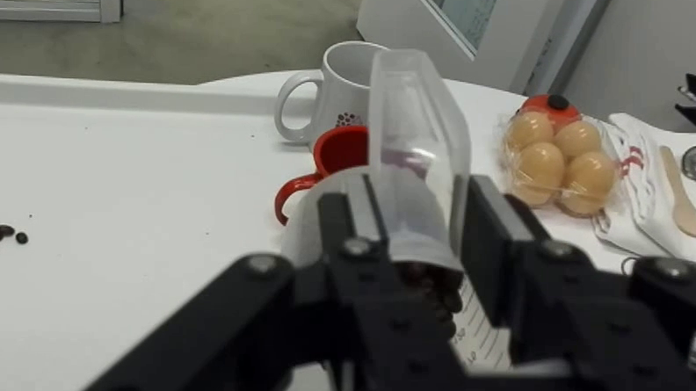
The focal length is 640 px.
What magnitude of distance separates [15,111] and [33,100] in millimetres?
19

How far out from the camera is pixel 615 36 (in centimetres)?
116.5

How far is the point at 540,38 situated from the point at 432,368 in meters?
1.29

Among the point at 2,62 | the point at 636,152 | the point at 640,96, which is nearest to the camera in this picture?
the point at 636,152

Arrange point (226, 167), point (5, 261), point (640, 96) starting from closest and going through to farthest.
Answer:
point (5, 261) < point (226, 167) < point (640, 96)

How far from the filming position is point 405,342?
0.320 feet

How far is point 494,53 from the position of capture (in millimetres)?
1418

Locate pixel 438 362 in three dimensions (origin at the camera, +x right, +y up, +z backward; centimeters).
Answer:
(1.2, -2.3, -9.4)

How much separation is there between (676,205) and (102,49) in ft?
5.81

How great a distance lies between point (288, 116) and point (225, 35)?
5.323ft

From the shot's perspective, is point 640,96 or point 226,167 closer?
point 226,167

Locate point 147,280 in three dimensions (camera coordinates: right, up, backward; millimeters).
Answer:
(-149, -63, -473)

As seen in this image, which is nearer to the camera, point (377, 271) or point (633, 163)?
point (377, 271)

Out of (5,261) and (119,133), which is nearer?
(5,261)

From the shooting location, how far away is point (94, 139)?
1.873ft

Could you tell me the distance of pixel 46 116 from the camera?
1.902 ft

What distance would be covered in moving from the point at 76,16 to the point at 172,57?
0.36m

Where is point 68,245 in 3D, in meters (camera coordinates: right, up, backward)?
(-0.215, -0.039, -0.484)

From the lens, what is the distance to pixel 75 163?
54.5 cm

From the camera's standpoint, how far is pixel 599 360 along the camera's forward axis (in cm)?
9.6

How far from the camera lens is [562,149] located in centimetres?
61.5

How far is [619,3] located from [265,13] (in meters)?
1.43

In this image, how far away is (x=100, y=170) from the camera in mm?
546
